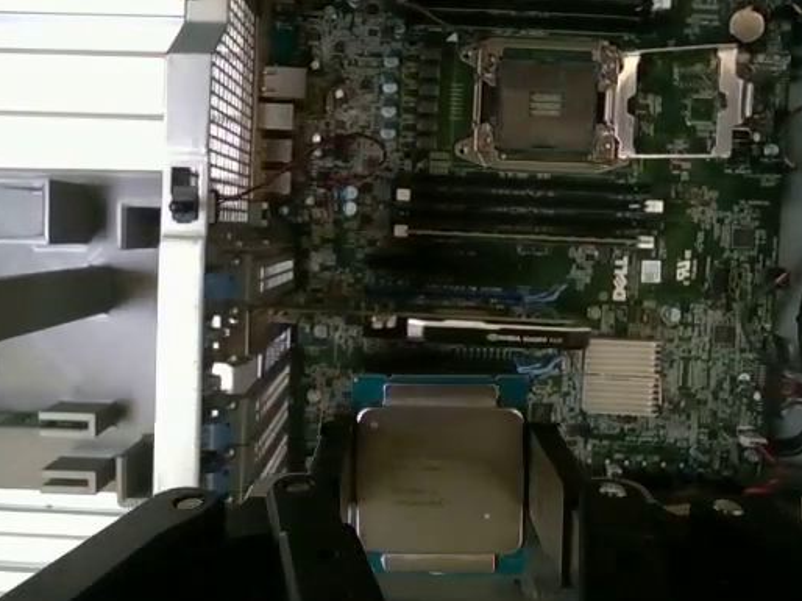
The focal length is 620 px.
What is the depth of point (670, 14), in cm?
35.9
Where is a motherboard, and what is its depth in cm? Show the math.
Pixel: (539, 181)
Edge pixels: (280, 212), (777, 217)
Size in the image = sqrt((777 - 280)^2 + (217 - 212)^2) = 497 px
Physical size: about 29.5 cm
Distance from the camera = focal length * physical size / size in the image = 620 * 29.5 / 497 = 36.8 cm
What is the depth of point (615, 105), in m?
0.35
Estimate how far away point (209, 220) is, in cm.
22.7
